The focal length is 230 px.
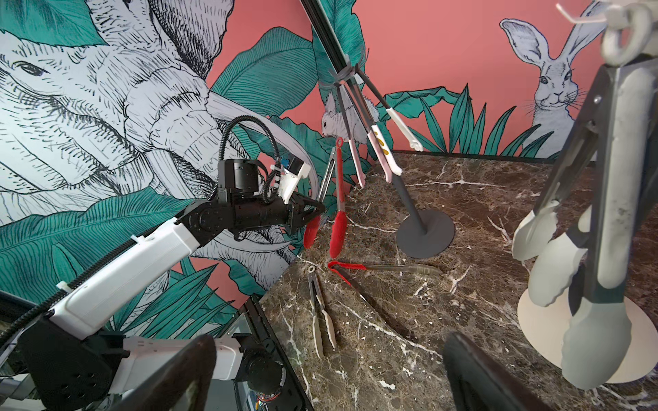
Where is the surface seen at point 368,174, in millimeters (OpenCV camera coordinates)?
(165, -130, 887)

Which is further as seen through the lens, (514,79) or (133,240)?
(514,79)

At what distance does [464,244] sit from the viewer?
51.3cm

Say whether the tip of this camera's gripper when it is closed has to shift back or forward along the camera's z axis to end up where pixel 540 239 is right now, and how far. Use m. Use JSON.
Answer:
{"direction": "forward", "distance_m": 0.163}

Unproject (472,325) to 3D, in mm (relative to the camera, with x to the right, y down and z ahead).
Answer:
(264, 191, 413)

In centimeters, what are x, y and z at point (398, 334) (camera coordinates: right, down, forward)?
(14.9, 23.5, 46.9)

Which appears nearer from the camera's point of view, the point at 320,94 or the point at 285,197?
the point at 285,197

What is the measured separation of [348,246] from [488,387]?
644mm

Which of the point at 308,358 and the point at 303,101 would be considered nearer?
the point at 308,358

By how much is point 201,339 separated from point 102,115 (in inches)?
25.82

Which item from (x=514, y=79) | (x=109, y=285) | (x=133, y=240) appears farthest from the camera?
(x=514, y=79)

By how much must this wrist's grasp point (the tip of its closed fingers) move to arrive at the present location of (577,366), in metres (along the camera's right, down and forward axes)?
(0.200, 0.065, 0.088)

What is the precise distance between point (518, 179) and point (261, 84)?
707mm

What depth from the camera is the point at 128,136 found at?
1.766 feet

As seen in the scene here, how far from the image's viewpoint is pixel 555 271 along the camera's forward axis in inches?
8.12

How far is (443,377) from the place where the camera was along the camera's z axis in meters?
0.390

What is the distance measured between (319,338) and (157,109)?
646mm

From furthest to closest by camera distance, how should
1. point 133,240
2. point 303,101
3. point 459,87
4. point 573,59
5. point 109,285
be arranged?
point 303,101 → point 459,87 → point 573,59 → point 133,240 → point 109,285

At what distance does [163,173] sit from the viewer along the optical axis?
0.593 meters

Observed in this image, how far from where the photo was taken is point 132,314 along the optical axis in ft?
2.089

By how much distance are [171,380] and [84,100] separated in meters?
0.676

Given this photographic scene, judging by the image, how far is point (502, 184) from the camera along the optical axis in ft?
1.815

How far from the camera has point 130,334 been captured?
2.122ft

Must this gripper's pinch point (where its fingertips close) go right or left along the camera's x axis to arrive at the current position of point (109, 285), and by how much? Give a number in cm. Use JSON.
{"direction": "left", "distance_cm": 29.8}

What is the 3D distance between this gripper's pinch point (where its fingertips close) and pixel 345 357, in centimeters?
47.6

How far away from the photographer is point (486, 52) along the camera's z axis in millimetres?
496

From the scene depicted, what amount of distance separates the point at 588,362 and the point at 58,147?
85.7cm
